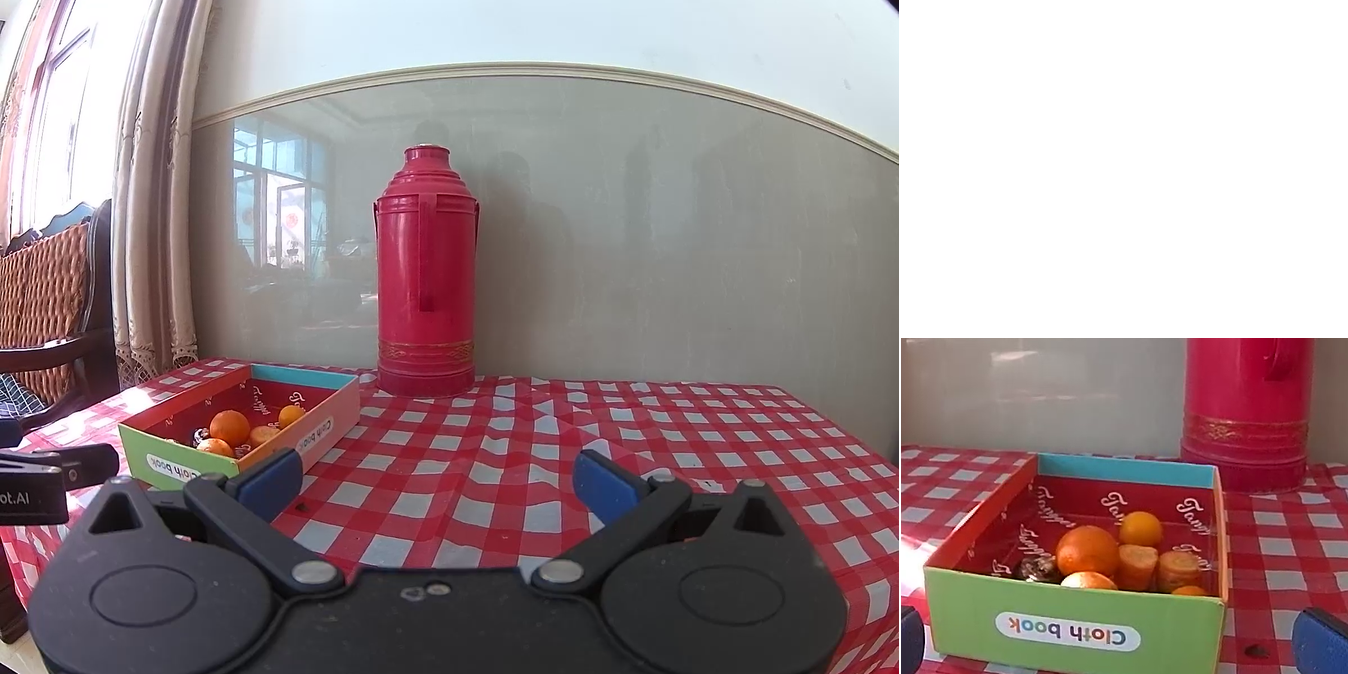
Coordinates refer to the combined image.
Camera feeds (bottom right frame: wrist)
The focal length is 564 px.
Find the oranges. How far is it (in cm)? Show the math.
Location: (1087, 551)
Edge pixels: (1056, 548), (1119, 553)
Size in the image = √((1119 - 1056)² + (553 - 548)²) = 63 px
Actual size ≈ 4.2 cm
Depth = focal length · actual size / size in the image = 564 · 4.2 / 63 = 37.6 cm
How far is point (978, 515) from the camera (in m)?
0.381
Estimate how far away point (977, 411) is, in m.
0.787
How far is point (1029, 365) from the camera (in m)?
0.758
